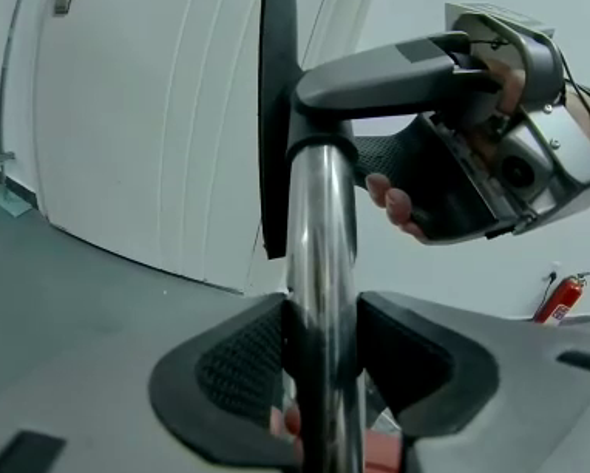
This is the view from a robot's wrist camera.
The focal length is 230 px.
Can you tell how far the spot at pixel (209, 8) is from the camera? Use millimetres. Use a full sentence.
The camera's distance to the spot at pixel (209, 8) comes out to 368 mm.
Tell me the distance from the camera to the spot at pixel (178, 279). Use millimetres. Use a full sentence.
The spot at pixel (178, 279) sits 804 mm from the camera.
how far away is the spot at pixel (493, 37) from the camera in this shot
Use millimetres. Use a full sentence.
The spot at pixel (493, 37) is at a depth of 67 mm.
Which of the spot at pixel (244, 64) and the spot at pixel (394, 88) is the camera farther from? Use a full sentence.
From the camera's viewpoint, the farther of the spot at pixel (244, 64) and the spot at pixel (394, 88) is the spot at pixel (244, 64).
